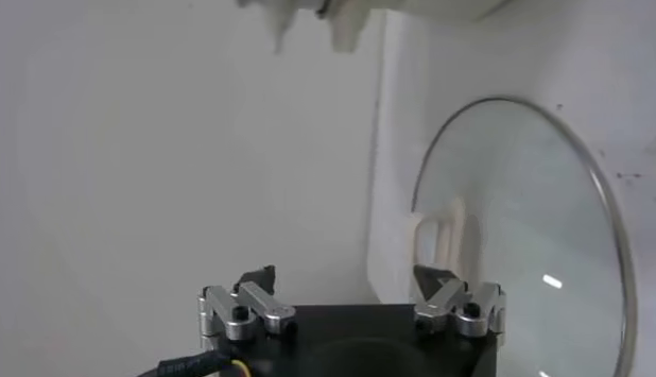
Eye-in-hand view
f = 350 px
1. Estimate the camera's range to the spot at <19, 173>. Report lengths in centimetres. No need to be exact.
About 58 centimetres.
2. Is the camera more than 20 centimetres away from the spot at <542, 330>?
Yes.
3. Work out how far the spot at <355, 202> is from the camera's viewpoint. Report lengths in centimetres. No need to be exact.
About 68 centimetres.
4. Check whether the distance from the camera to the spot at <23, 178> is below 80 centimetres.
Yes.
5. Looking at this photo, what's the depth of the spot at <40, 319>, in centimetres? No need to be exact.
About 65 centimetres.
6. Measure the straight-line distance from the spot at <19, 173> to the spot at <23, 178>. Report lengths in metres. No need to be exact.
About 0.01 metres.
